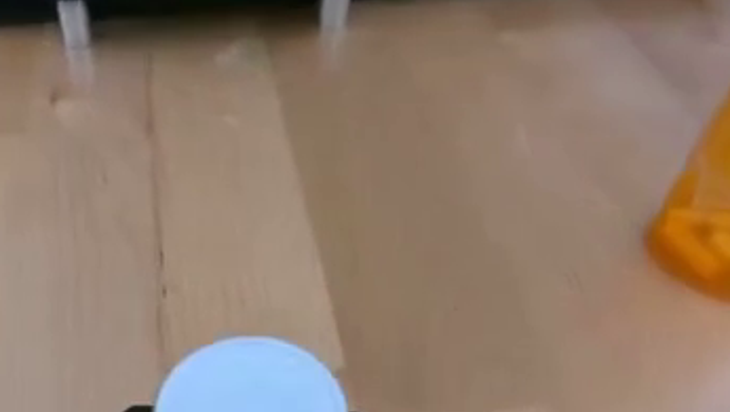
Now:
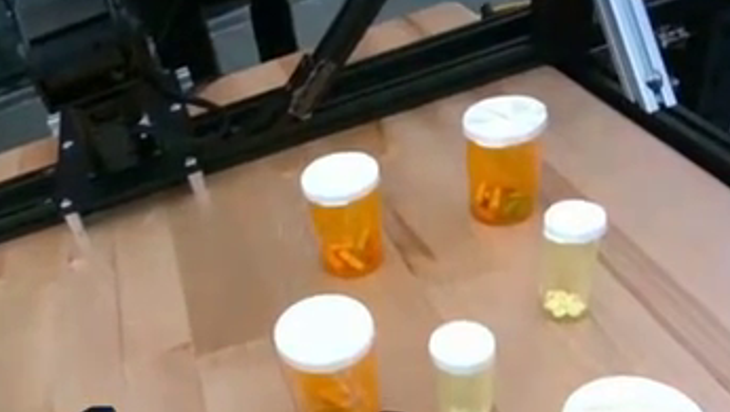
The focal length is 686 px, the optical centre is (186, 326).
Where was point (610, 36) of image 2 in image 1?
out of view
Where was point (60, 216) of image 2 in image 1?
[48, 3]
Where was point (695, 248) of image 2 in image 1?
out of view
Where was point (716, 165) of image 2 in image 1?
out of view
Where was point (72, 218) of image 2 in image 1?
[71, 14]
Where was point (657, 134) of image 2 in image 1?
out of view
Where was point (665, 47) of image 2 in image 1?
out of view
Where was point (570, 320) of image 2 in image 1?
out of view
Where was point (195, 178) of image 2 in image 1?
out of view
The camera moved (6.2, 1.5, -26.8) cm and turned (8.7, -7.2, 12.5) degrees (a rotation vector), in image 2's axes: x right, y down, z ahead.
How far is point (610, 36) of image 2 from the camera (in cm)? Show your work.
Same point in image 1: out of view, so can't triangulate
Depth ≈ 47.3 cm
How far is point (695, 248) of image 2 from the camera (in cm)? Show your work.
Same point in image 1: out of view, so can't triangulate
Depth ≈ 37.4 cm
